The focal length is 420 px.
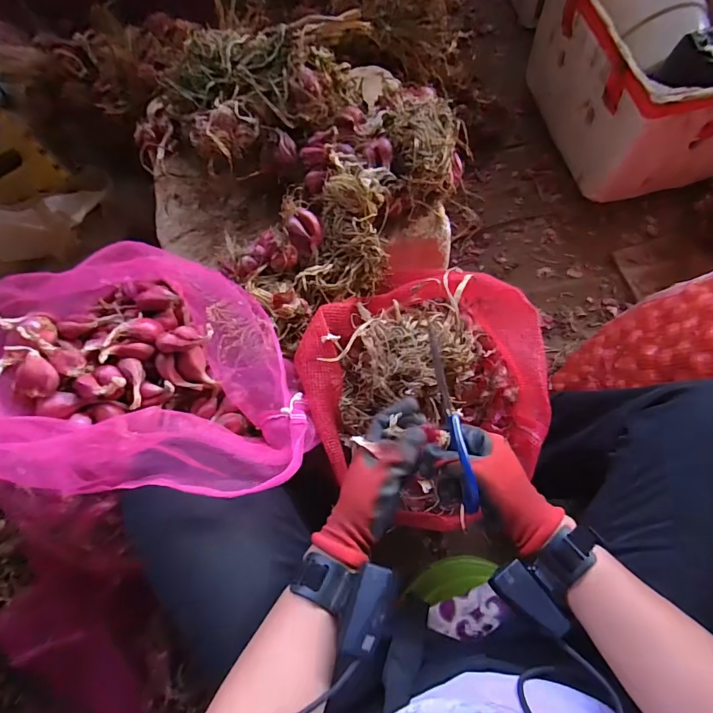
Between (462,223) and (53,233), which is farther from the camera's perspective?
(462,223)

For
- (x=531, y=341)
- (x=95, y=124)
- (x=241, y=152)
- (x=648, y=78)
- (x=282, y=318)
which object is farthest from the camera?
(x=95, y=124)

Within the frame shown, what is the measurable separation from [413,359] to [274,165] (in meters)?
0.378

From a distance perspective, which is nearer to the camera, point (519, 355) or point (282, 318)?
point (519, 355)

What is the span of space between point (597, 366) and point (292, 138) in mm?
646

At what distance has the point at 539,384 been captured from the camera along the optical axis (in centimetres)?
48.9

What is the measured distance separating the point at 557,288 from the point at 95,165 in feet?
3.501

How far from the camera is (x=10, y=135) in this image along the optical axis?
946 mm

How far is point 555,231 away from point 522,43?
0.749m

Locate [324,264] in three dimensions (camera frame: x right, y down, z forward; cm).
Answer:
(-3.9, -12.8, 60.3)

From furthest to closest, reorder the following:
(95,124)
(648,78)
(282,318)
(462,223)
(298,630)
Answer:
(462,223) > (95,124) > (648,78) > (282,318) > (298,630)

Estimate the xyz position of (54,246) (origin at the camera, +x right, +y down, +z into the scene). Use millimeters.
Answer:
(-574, -210, 900)

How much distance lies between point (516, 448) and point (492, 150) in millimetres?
1109

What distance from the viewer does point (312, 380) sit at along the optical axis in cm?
52.8

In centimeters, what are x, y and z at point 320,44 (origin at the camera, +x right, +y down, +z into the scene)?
(-4.6, -46.1, 65.2)

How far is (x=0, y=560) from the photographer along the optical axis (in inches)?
32.43

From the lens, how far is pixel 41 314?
1.748 feet

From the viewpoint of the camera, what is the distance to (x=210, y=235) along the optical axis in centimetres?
70.4

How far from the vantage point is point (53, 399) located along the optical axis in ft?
1.577

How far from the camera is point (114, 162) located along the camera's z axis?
0.982 meters

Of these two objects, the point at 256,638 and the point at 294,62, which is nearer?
the point at 256,638

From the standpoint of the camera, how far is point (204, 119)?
0.630 m

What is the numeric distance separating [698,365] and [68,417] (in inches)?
29.73
